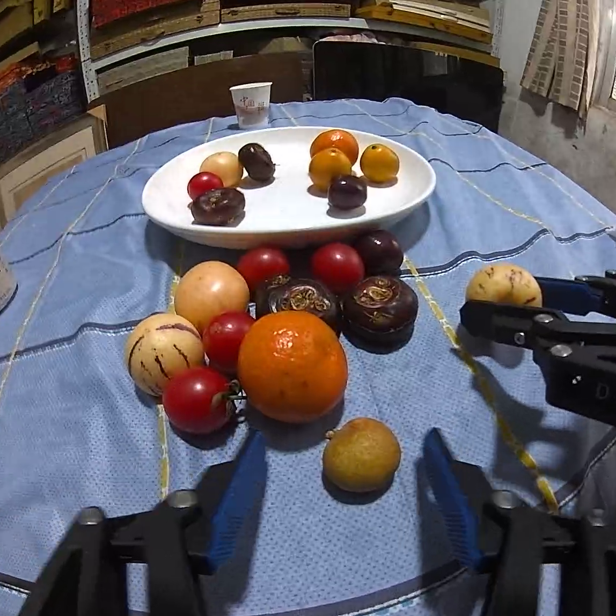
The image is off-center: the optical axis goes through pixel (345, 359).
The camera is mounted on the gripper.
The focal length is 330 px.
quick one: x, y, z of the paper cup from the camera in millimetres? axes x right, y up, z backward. (-153, 426, -411)
